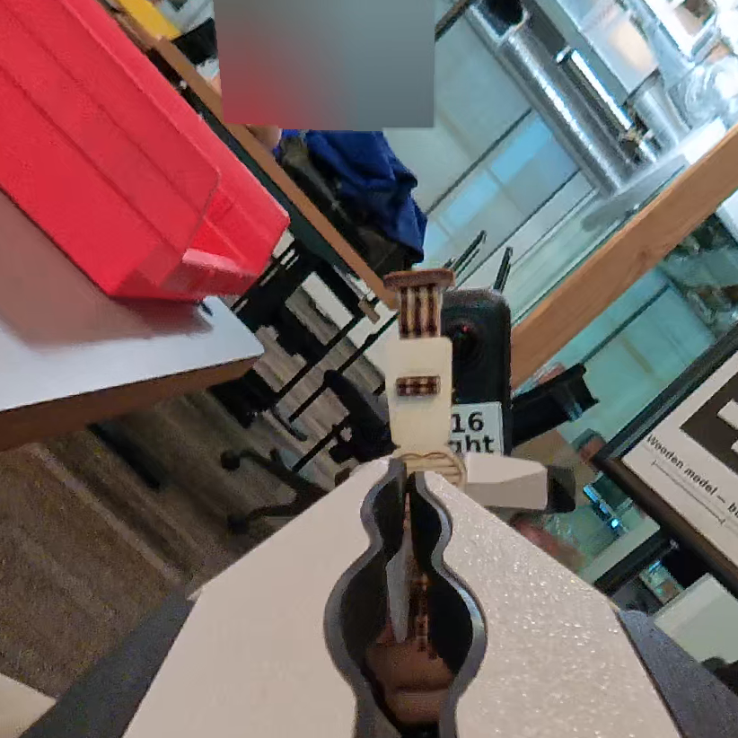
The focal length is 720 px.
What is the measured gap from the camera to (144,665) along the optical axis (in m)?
0.08

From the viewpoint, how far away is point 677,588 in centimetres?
320.0

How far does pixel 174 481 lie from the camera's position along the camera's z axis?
2.11 meters

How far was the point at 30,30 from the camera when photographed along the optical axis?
457 millimetres

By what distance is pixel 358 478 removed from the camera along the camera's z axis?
4.82 inches

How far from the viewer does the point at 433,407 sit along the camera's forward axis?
155mm

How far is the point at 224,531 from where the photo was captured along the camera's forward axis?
2.10 meters

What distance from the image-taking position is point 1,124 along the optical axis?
1.539 ft
